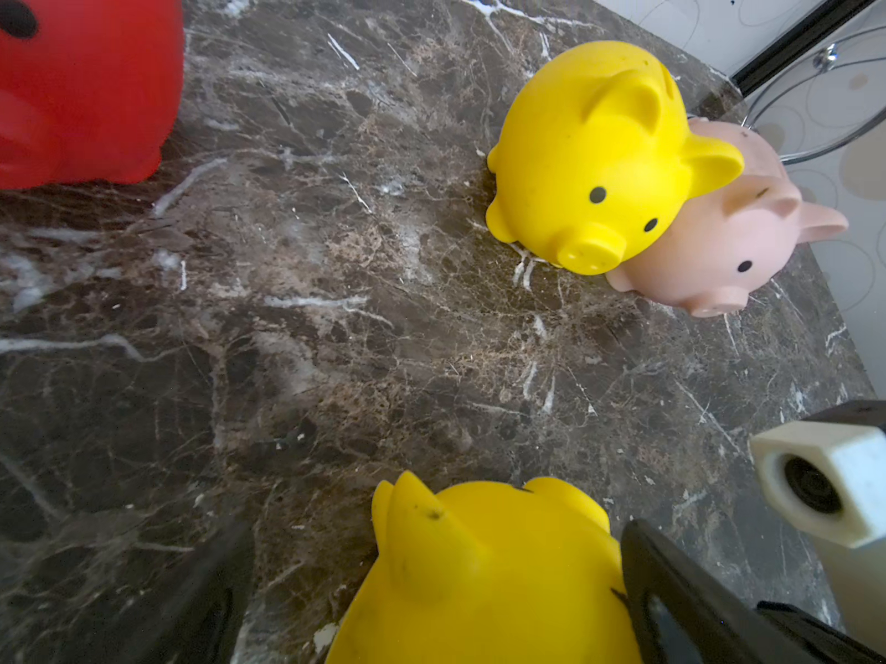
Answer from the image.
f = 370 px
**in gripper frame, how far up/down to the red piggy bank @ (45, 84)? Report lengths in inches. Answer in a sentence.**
For the arm to point straight at the red piggy bank @ (45, 84), its up/down shift in the end effector's frame is 3.9 in up.

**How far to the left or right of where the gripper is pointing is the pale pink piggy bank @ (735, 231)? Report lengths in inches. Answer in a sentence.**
In the left-right direction, the pale pink piggy bank @ (735, 231) is displaced from the claw by 6.8 in right.

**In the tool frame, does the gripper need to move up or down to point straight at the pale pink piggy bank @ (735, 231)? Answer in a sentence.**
For pointing at the pale pink piggy bank @ (735, 231), the required vertical shift in gripper coordinates is up.

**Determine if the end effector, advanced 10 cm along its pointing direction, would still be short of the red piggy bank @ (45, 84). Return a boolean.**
false

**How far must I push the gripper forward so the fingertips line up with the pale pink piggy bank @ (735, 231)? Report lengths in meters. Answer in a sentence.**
Along the gripper's pointing direction, the pale pink piggy bank @ (735, 231) lies ahead of the fingertips by 0.151 m.

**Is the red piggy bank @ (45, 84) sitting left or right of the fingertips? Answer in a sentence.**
In the photo, the red piggy bank @ (45, 84) is found to the left of the gripper.

